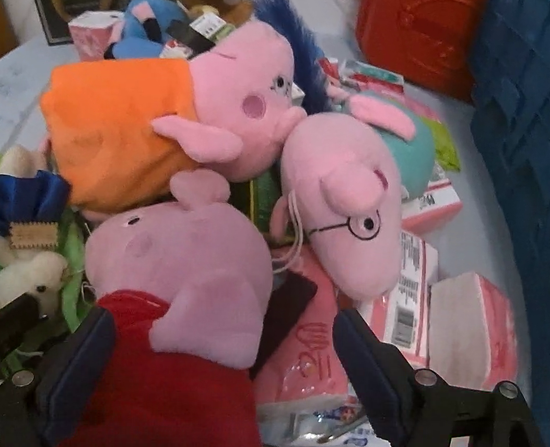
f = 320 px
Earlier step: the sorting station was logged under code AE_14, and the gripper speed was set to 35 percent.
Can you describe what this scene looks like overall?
Several soft toys are piled together with assorted packets and boxes on a pale surface. Blue and red plastic containers stand near the edges, and the dark fingers of a gripper reach in from the bottom.
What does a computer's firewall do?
It monitors network traffic and blocks connections that its rules don't allow.
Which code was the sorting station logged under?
AE_14
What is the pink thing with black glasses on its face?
It is a plush pig toy.
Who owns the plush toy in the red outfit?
I can't tell from the photo who owns it.
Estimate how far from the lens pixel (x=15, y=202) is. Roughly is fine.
132 millimeters
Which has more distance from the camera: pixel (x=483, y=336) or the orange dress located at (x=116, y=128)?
Pixel (x=483, y=336)
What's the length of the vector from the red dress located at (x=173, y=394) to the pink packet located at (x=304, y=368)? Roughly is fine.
101 millimeters
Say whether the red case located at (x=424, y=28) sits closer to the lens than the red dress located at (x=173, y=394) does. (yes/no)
No
